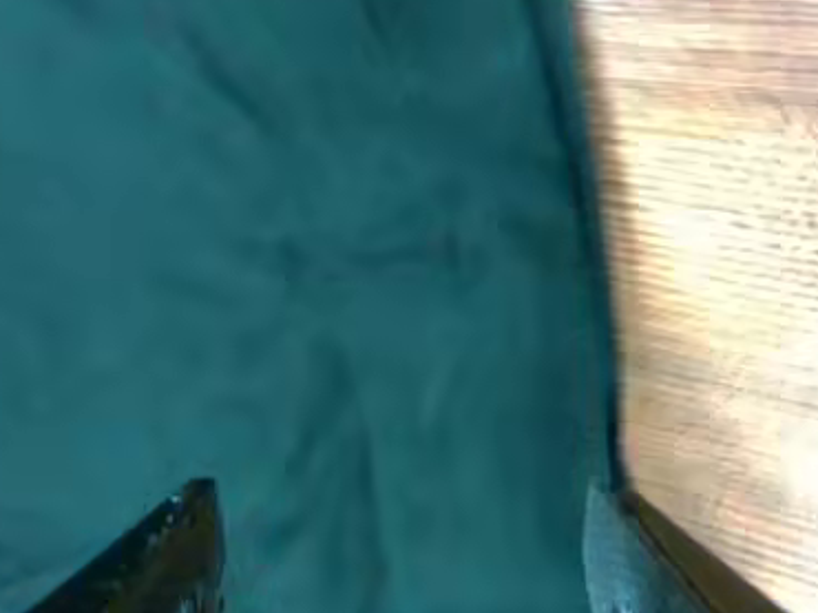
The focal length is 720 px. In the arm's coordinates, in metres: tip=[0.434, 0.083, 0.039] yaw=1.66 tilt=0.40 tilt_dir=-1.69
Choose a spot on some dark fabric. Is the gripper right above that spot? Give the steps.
Dark fabric: pixel (158, 240)
Going straight down, the gripper lands at: (516, 358)
Gap right in the picture: about -0.084 m
Gap up in the picture: about 0.013 m
Picture right, in the arm's axes = (cos(yaw), sin(yaw)) = (cos(1.66), sin(1.66)) = (-0.089, 0.996)
Picture up, in the arm's axes = (-sin(yaw), cos(yaw)) = (-0.996, -0.089)
Move = gap right * picture right + gap up * picture up = -0.084 * (-0.089, 0.996) + 0.013 * (-0.996, -0.089) = (-0.005, -0.085) m
Goal = tip + move = (0.434, 0.083) + (-0.005, -0.085) = (0.429, -0.002) m
Length of the move = sqrt((-0.005)^2 + (-0.085)^2) = 0.085 m
Lined up (within 0.02 m)? 0.085 >= 0.02, so no
